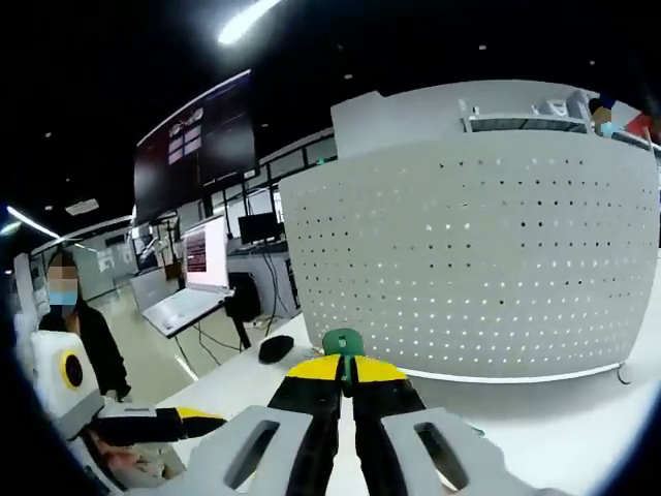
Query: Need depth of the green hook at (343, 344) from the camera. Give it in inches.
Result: The green hook at (343, 344) sits about 4.8 in away.
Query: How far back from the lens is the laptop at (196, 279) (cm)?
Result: The depth is 67.5 cm.
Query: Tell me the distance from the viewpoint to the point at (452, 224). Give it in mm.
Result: Approximately 251 mm.
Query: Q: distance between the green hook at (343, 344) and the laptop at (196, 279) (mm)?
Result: Somewhere around 777 mm.
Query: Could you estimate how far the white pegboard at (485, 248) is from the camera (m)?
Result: Roughly 0.233 m from the viewpoint.
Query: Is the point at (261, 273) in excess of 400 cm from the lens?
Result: No
